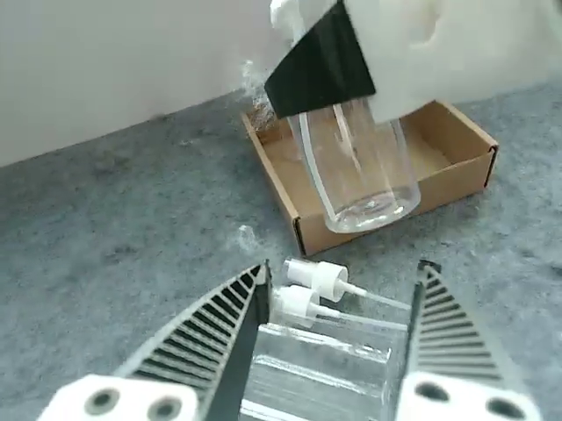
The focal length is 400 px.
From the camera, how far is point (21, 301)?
313 millimetres

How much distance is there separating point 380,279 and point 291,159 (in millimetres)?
148

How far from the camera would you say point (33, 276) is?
32.8cm

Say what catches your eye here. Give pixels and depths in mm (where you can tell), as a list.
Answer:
- clear holder (316, 356)
- held bottle (360, 167)
- box (447, 150): 325 mm

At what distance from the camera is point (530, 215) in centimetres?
27.9

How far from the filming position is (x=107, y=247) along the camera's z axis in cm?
33.5

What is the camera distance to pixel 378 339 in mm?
239

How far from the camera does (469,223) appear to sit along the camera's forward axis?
0.933ft

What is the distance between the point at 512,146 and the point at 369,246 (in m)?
0.155

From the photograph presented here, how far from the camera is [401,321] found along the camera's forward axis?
0.245 m

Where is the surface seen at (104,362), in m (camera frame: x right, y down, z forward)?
(-0.116, 0.101, 0.263)

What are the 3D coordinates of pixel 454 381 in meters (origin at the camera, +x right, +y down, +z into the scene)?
(0.033, 0.032, 0.075)

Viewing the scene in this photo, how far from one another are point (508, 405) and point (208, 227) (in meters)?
0.279

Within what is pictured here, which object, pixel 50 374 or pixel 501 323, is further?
pixel 50 374

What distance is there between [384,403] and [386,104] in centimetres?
17.7

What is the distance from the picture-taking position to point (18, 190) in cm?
41.7

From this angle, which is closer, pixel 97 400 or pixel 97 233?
pixel 97 400

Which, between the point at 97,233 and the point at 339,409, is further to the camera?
the point at 97,233
